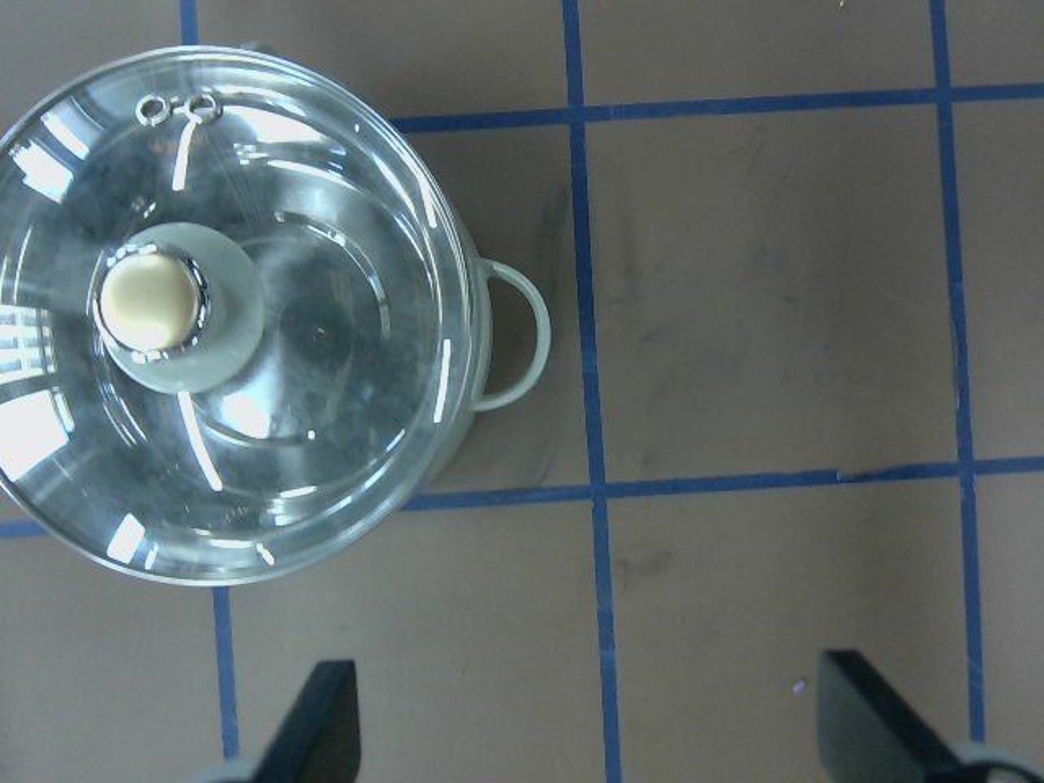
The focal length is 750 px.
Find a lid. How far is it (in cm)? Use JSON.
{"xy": [310, 376], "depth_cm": 40.8}
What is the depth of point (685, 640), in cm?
48.2
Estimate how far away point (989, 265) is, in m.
0.48
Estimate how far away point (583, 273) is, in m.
0.48
